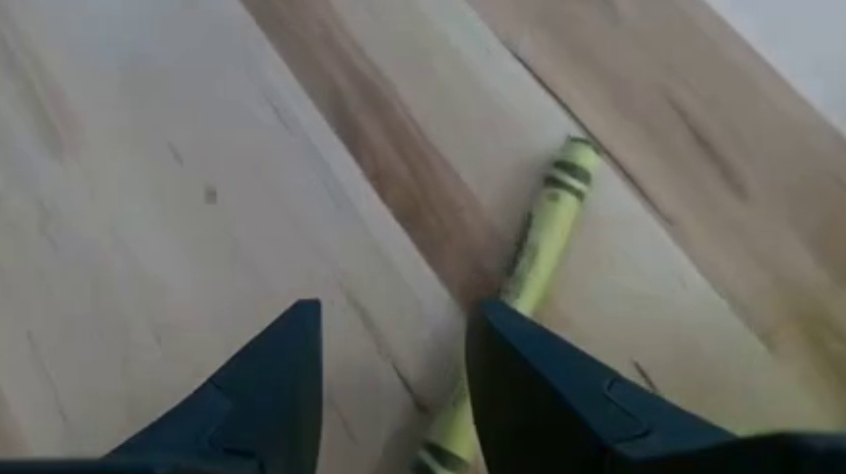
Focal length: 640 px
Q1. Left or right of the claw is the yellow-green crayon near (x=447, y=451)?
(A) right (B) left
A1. (A)

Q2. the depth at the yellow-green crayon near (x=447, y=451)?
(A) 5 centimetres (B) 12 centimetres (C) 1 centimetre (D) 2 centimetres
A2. (B)

